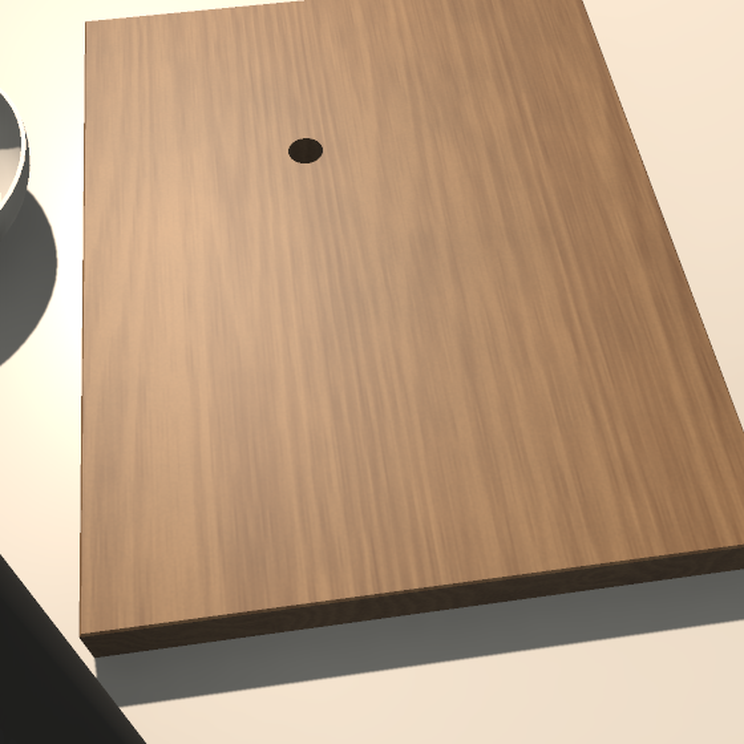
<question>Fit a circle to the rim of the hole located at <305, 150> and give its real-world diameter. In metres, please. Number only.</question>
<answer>0.009</answer>
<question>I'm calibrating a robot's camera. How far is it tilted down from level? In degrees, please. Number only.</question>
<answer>58</answer>
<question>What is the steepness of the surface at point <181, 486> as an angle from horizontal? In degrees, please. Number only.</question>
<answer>0</answer>
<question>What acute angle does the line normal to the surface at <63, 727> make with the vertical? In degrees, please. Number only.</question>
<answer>90</answer>
